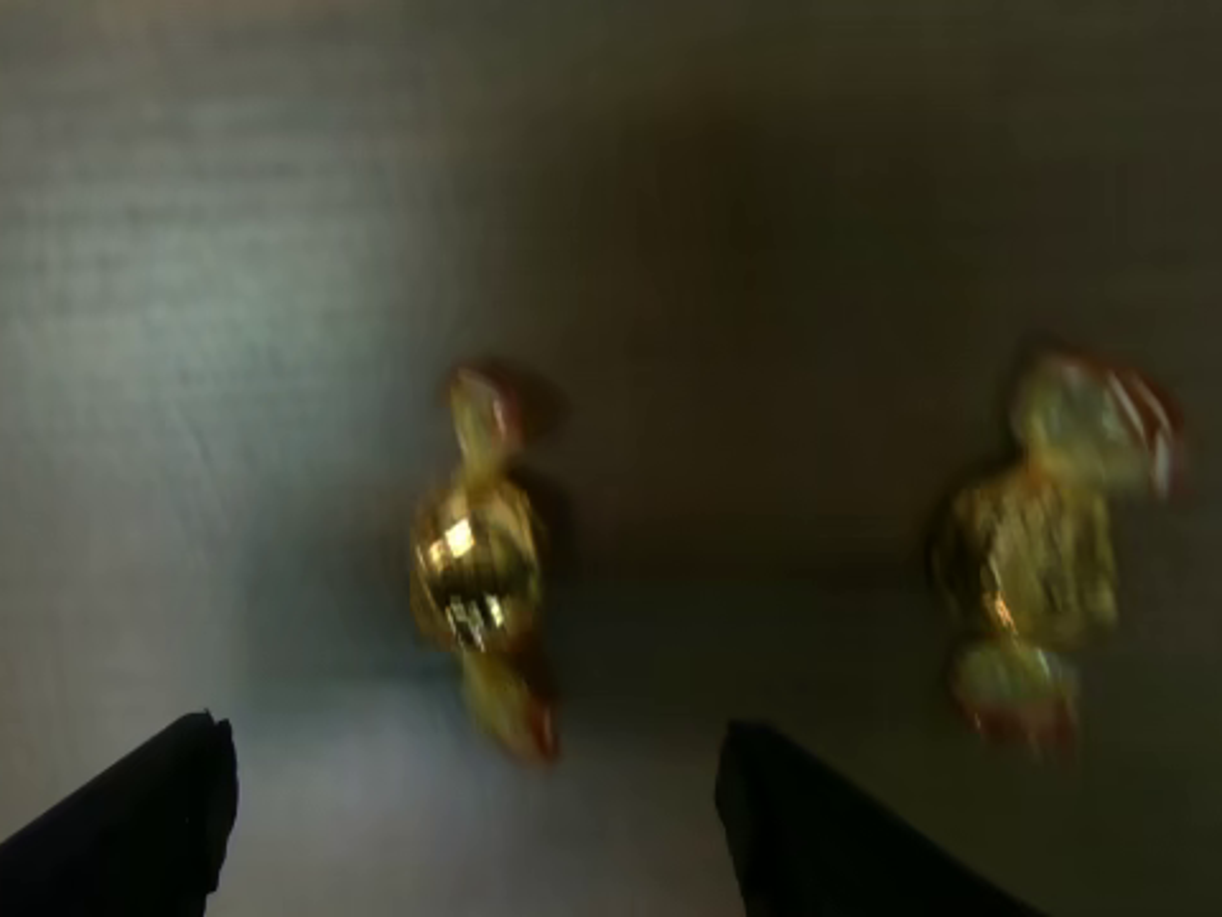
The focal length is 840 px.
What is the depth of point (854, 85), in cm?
11.4
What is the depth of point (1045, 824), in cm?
13.4
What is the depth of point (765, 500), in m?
0.125
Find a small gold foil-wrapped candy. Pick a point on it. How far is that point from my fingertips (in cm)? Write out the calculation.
Where the fingertips would meet: pixel (489, 723), depth ~ 9.9 cm
Small gold foil-wrapped candy: pixel (1027, 548), depth ~ 11.6 cm
Forward = object depth - fingertip depth = 11.6 - 9.9 = 1.7 cm
Right of the fingertips ~ 7.5 cm
Down from the fingertips ~ -1.9 cm
Distance = sqrt(forward**2 + right**2 + down**2) = sqrt(1.7**2 + 7.5**2 + (-1.9)**2) = 7.9 cm
